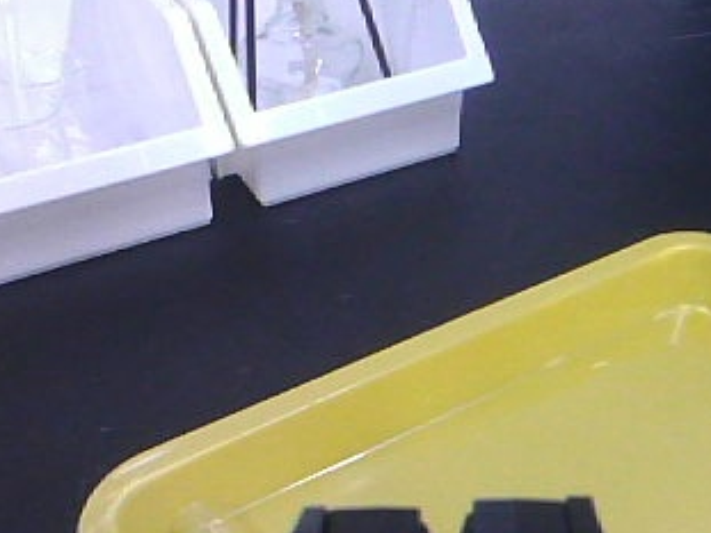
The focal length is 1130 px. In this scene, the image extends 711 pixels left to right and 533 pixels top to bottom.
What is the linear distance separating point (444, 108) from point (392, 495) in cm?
28.1

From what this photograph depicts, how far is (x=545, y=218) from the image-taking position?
2.051ft

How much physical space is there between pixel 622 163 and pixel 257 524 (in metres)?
0.339

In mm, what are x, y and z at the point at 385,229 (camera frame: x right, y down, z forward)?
(17, -20, 627)

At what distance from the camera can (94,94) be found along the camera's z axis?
2.400 ft

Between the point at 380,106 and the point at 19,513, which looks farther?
the point at 380,106

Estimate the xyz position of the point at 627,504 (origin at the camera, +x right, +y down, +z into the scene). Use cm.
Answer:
(10.9, 9.6, 44.4)

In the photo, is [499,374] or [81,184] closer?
[499,374]

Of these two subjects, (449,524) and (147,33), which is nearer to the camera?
(449,524)

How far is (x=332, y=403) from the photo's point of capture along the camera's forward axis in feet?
1.532

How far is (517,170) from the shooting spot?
0.671m

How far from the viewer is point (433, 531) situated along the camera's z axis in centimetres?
44.1

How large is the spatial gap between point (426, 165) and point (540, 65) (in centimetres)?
15.6

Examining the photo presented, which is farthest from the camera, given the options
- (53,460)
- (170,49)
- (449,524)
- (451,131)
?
(451,131)

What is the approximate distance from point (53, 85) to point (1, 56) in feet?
0.119

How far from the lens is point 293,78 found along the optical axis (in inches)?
27.64

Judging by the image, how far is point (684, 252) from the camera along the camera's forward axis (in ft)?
1.758

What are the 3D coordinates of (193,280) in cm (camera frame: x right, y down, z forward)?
(-8.5, 0.7, 60.0)

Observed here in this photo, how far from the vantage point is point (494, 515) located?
10.8cm

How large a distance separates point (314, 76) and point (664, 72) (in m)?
0.244

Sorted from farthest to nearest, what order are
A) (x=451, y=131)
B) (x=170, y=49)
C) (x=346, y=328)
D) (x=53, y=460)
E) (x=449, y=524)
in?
1. (x=451, y=131)
2. (x=170, y=49)
3. (x=346, y=328)
4. (x=53, y=460)
5. (x=449, y=524)

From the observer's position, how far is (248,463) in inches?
17.89

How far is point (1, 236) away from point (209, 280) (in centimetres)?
10.5
